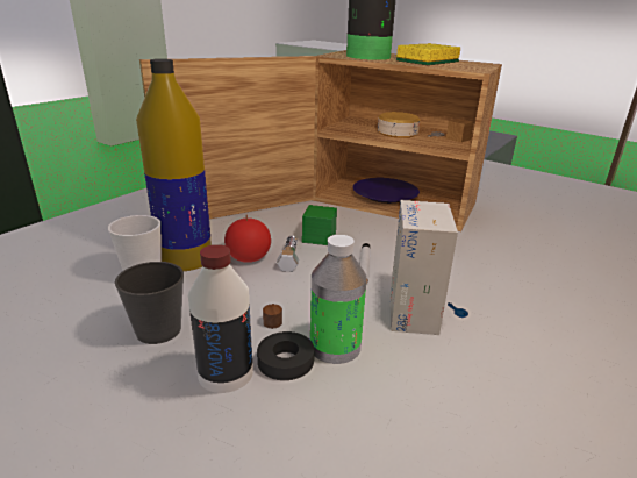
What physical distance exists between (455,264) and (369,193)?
0.316 m

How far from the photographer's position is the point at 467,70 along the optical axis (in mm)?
849

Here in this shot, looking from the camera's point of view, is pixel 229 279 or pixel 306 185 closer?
pixel 229 279

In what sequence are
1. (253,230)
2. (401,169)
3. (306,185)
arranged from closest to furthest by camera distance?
1. (253,230)
2. (306,185)
3. (401,169)

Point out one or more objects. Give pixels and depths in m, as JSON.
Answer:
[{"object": "cube", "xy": [459, 130], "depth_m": 0.957}, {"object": "box", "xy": [422, 266], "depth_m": 0.606}, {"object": "plate", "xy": [386, 190], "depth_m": 1.102}, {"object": "bolt", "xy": [288, 256], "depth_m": 0.778}]

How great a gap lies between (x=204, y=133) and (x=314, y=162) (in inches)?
9.59

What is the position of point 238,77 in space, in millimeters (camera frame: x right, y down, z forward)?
(-141, -287, 879)

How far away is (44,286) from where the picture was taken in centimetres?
73.9

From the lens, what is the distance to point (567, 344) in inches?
25.03

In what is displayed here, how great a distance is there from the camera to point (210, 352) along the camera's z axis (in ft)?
1.717

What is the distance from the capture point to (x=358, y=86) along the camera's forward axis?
1.100 metres

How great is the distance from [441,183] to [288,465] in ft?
2.596

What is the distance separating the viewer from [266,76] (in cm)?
90.4

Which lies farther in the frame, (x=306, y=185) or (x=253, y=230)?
(x=306, y=185)

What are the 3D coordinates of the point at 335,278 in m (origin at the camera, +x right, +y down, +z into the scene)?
(0.019, 0.045, 0.549)

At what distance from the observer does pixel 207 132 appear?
2.923ft

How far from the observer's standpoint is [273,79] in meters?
0.913

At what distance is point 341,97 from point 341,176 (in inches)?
7.45
